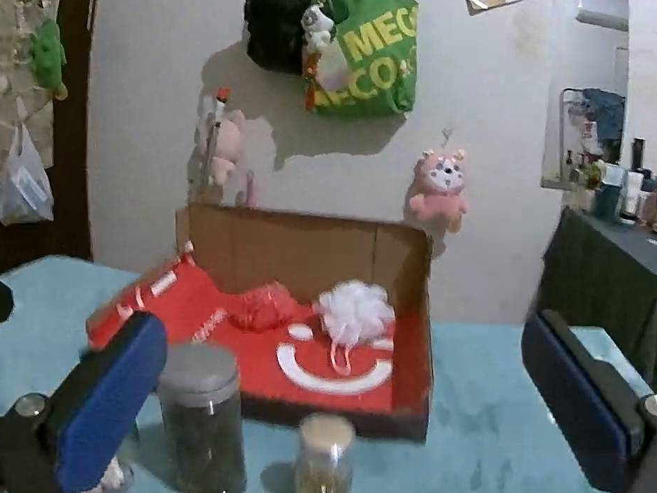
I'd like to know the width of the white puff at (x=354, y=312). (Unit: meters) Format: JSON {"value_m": 0.088}
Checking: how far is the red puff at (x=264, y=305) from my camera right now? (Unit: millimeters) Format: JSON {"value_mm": 517}
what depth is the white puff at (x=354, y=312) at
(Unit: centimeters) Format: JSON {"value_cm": 51.4}
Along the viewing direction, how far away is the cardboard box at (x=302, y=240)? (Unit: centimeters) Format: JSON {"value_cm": 59.4}
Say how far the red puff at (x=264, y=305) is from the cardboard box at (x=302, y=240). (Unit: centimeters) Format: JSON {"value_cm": 11.4}
